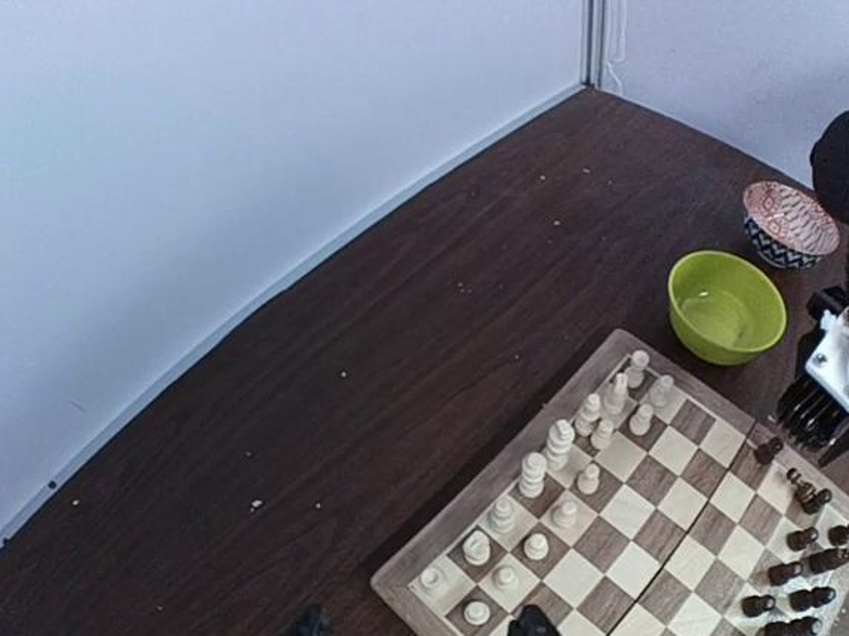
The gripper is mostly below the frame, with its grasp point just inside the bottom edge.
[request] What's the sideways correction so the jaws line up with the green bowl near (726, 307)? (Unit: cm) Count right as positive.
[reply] +28.6
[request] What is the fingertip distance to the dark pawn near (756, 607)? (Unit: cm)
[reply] 29.4
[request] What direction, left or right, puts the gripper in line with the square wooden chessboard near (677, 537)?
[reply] right
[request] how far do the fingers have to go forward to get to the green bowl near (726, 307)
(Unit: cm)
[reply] 33.3
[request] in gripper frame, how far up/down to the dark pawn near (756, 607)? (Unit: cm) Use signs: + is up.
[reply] -16.0
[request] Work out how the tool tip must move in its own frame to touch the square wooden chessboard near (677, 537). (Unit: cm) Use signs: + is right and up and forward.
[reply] (+17.8, -14.3, +16.6)
